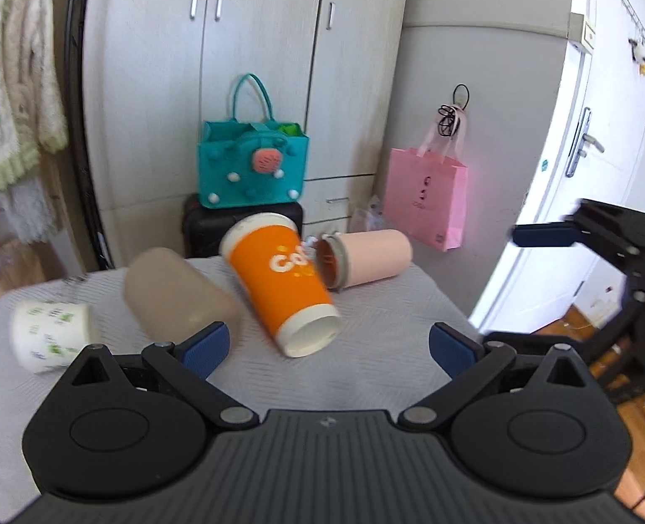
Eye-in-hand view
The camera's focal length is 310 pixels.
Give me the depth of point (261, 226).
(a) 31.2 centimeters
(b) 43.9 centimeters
(a)
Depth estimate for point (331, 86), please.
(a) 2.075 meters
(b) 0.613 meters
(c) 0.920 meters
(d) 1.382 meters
(c)
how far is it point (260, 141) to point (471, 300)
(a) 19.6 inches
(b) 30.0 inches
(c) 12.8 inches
(b)
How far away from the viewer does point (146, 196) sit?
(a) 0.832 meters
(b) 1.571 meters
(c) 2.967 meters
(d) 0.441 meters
(a)
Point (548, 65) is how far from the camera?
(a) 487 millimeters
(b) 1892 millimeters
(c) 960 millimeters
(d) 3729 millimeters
(a)
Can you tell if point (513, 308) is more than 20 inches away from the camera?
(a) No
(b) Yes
(b)
